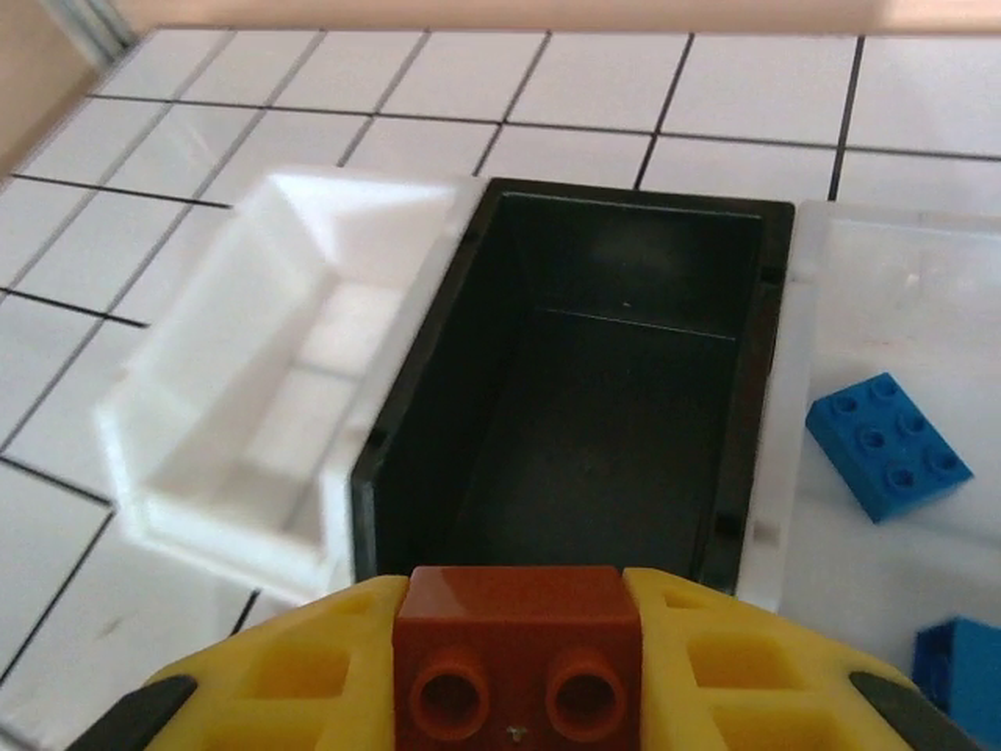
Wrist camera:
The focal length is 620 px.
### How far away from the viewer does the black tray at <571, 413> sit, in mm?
280 millimetres

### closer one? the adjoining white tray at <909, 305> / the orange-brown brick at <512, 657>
the orange-brown brick

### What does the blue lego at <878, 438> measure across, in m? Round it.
0.04 metres

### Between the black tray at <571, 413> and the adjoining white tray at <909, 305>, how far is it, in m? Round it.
0.14 metres

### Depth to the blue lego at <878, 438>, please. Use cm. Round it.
23 centimetres

